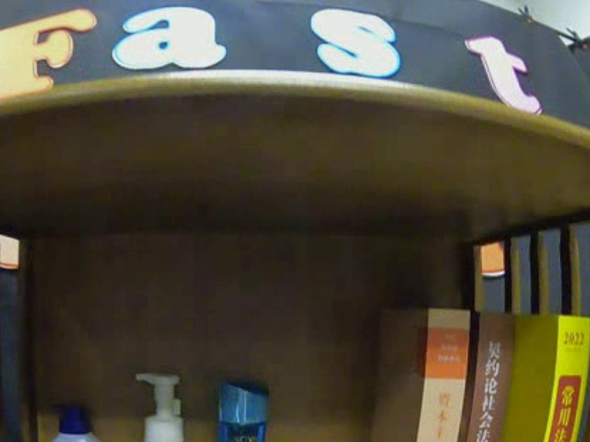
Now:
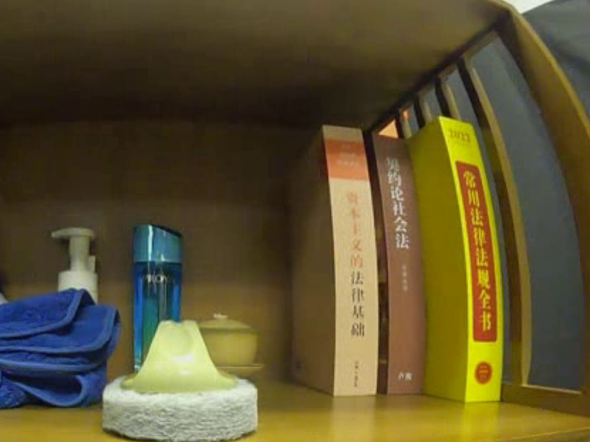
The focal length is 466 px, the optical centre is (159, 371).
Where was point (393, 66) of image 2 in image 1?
[520, 209]
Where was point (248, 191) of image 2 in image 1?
[338, 320]
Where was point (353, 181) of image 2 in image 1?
[449, 380]
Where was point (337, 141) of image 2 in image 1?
[441, 329]
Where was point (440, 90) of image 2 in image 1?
[566, 241]
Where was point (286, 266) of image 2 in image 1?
[369, 405]
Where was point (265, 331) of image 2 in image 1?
out of view
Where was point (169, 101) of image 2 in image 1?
[258, 221]
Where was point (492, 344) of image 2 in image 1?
out of view
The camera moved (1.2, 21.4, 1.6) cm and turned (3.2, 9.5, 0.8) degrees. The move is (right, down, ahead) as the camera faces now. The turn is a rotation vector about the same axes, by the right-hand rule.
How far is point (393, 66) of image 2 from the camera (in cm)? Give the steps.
Match in image 1: (520, 209)
Lens distortion: too large to triangulate
Depth ≈ 32.9 cm
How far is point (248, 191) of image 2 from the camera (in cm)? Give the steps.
Match in image 1: (338, 320)
Lens distortion: too large to triangulate
Depth ≈ 52.9 cm
